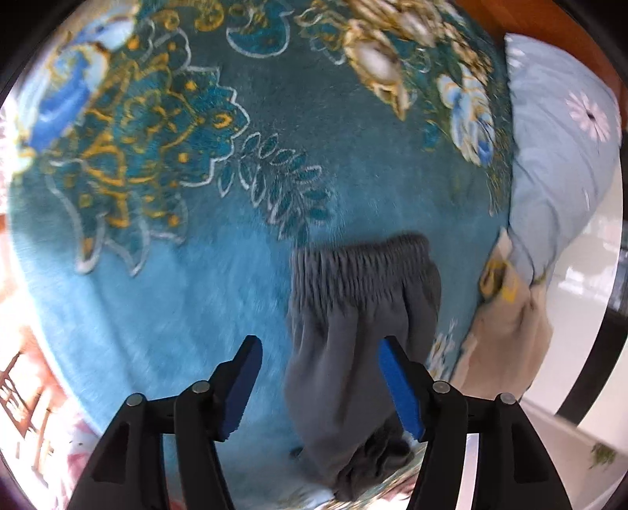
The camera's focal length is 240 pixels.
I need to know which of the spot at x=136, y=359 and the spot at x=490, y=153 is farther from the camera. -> I'd go with the spot at x=490, y=153.
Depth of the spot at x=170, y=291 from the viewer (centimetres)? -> 15 cm.
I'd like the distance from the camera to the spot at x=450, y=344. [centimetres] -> Estimated at 39 cm.
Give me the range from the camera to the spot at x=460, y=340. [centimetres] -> Estimated at 41 cm.
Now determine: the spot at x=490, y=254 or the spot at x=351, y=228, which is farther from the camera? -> the spot at x=490, y=254
